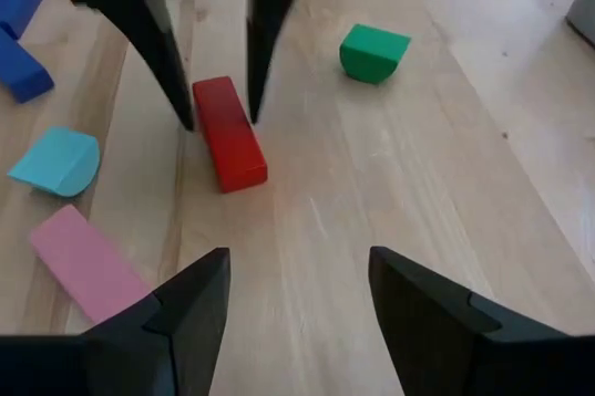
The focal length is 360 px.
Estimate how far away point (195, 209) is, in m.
0.182
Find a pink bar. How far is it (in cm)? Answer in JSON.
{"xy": [100, 280], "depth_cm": 14.6}
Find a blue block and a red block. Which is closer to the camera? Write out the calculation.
Blue block: pixel (13, 65), depth: about 22.6 cm
Red block: pixel (237, 157), depth: about 18.2 cm
Depths: 18.2 < 22.6
Closer: red block
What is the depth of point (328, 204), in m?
0.184
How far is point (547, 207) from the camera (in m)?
0.182
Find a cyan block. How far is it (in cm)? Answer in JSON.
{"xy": [58, 167], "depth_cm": 17.5}
